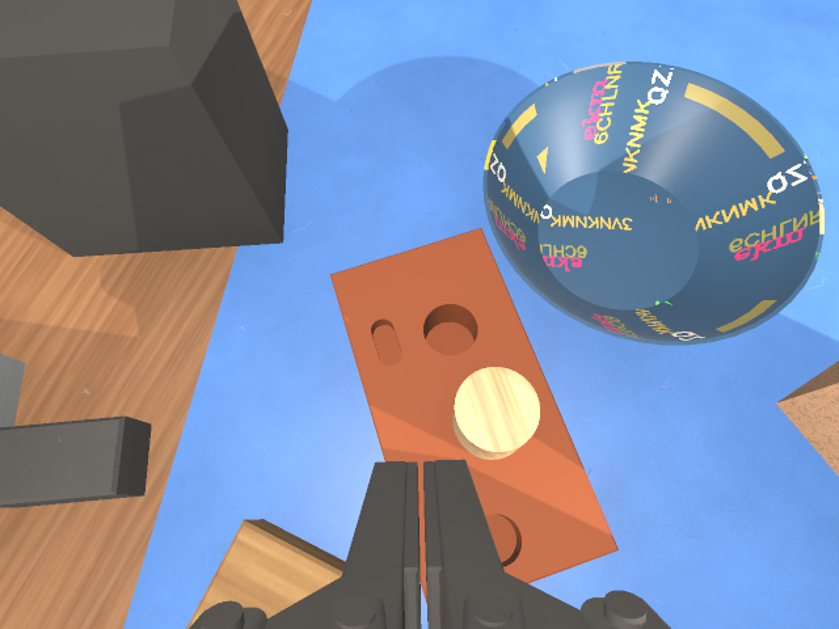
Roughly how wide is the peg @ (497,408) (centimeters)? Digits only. 2.2
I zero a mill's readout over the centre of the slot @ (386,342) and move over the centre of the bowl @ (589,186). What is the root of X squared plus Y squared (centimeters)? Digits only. 11.4
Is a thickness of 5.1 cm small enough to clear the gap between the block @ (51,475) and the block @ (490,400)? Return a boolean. true
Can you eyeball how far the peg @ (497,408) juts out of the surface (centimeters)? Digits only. 2.0
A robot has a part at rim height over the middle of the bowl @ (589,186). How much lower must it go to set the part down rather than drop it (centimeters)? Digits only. 3.7
